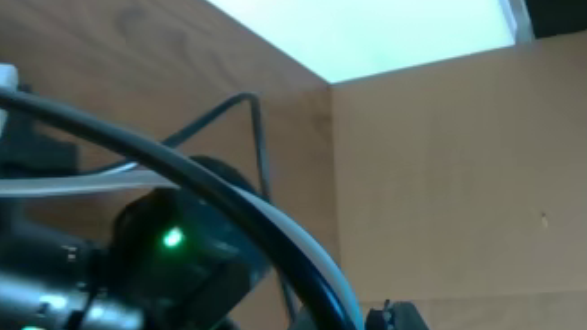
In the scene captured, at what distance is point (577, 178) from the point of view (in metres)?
0.877

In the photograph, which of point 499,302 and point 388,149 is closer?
point 499,302

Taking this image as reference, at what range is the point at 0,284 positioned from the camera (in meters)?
0.278

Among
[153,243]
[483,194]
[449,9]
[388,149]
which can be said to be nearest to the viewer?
[153,243]

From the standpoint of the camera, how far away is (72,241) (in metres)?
0.308

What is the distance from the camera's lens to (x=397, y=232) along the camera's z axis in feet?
3.359

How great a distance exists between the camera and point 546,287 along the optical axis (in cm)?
88.4

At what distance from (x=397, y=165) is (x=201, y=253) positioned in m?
0.804

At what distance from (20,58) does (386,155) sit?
675mm

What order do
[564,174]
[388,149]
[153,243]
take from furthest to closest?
[388,149] → [564,174] → [153,243]

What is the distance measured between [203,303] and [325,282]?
0.212m

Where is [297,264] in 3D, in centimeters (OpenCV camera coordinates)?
(0.1, 1.5, 8.9)

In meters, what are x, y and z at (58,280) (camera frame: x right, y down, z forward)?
(-0.109, 0.054, 0.292)

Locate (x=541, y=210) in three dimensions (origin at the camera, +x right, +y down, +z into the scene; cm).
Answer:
(39.7, 7.4, 90.0)

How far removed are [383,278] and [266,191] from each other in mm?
307

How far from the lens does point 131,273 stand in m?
0.287

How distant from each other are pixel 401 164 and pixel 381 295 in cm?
23.2

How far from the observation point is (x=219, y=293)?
0.283 m

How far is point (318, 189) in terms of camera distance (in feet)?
3.363

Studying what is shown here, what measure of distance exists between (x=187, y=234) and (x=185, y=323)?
56mm

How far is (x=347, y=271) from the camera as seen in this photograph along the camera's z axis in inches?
41.81

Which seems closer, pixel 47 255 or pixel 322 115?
pixel 47 255

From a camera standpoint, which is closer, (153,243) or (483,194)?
(153,243)
